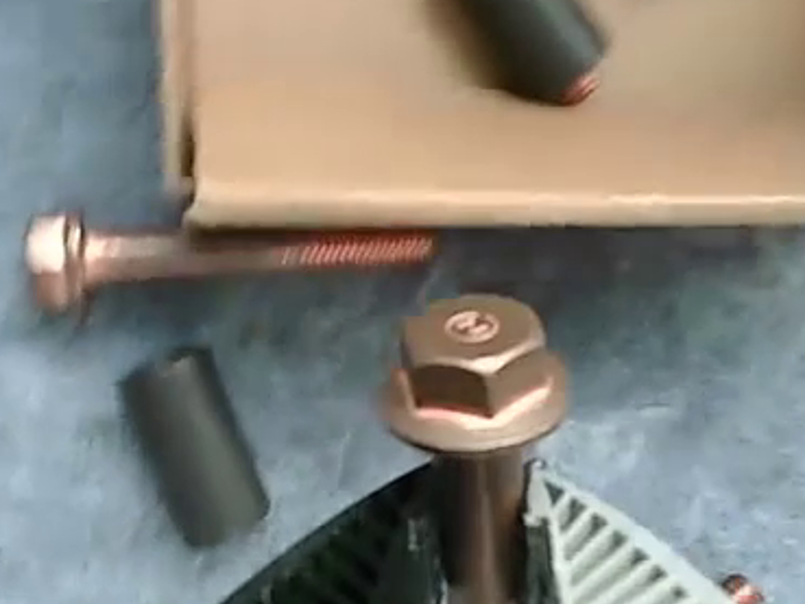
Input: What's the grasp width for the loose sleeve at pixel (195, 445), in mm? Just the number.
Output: 18
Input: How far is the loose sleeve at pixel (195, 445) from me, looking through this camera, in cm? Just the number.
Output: 18.5
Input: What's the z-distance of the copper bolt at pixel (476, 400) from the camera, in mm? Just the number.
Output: 105
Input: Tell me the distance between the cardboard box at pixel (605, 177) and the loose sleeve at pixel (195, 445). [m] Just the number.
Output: 0.090
